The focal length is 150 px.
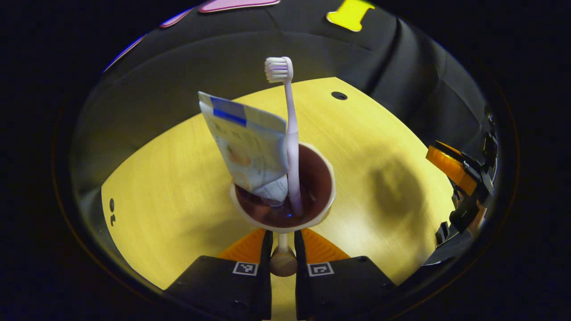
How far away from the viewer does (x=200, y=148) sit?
0.876 ft

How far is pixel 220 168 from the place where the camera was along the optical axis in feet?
0.823

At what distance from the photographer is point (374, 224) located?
0.207m

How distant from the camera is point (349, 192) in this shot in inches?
9.13

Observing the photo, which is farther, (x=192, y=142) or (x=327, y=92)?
(x=327, y=92)

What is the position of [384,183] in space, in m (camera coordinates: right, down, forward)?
(0.212, 0.044, 0.247)

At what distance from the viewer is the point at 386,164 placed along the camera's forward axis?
26.9 cm

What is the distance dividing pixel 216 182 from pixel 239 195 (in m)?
0.168

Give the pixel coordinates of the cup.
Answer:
(285, 209)

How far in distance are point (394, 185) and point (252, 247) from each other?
30.9cm

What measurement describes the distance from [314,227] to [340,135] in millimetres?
213

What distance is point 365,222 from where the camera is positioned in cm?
21.0

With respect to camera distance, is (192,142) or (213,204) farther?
(192,142)

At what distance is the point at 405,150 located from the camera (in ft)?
0.974

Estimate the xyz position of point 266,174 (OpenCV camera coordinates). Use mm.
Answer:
(-10, 7, 77)

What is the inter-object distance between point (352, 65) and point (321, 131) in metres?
0.399

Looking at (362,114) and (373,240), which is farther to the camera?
(362,114)

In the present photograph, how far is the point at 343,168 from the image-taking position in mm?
251
